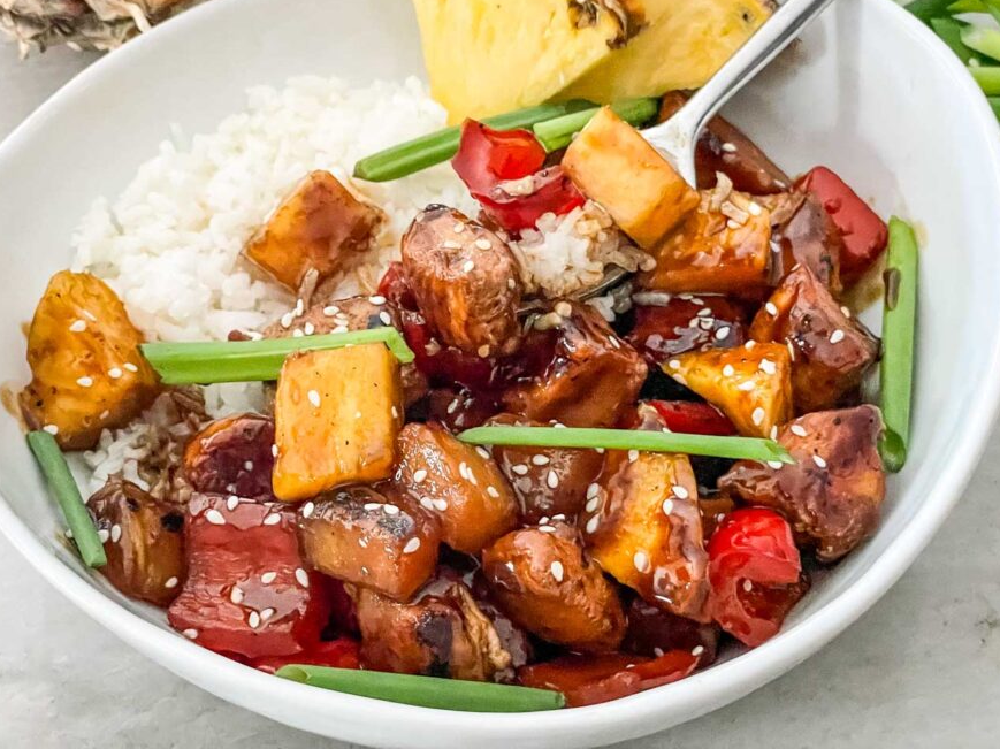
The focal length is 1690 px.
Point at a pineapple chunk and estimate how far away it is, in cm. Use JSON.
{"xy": [504, 12], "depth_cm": 39.8}
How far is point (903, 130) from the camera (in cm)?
38.0
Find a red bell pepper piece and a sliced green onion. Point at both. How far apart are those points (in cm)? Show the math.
Red bell pepper piece: pixel (608, 673), depth ≈ 32.3 cm
Sliced green onion: pixel (630, 442), depth ≈ 33.0 cm
Gap across the image ≈ 4.4 cm
Depth gap = 33.0 − 32.3 = 0.7 cm
Total distance = √(gap across the image² + depth gap²) = √(4.4² + 0.7²) = 4.5 cm
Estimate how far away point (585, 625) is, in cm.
32.3
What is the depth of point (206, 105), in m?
0.428
